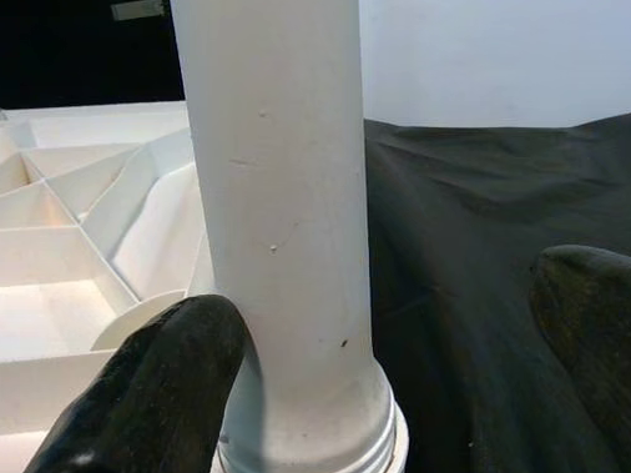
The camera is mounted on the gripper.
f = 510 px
Operator: Estimate the distance between the camera and the surface at (160,252). Roughly is fine. Reply in plain English.
Robot: Somewhere near 31 centimetres.
Operator: Estimate the distance between the camera and the surface at (203,466). Roughly is fine. Reply in plain English.
Robot: Somewhere near 8 centimetres.
Operator: Estimate the distance between the camera and the surface at (191,102). Roughly is fine. Reply in plain English.
Robot: Somewhere near 9 centimetres.
Operator: Estimate the distance between the camera and the surface at (481,391). Roughly is fine. Reply in plain English.
Robot: Somewhere near 20 centimetres.
Operator: Estimate the distance between the camera and the surface at (105,316). Roughly is fine. Reply in plain English.
Robot: Somewhere near 25 centimetres.
Operator: Estimate the distance between the camera and the surface at (580,263). Roughly is fine. Reply in plain English.
Robot: Somewhere near 8 centimetres.
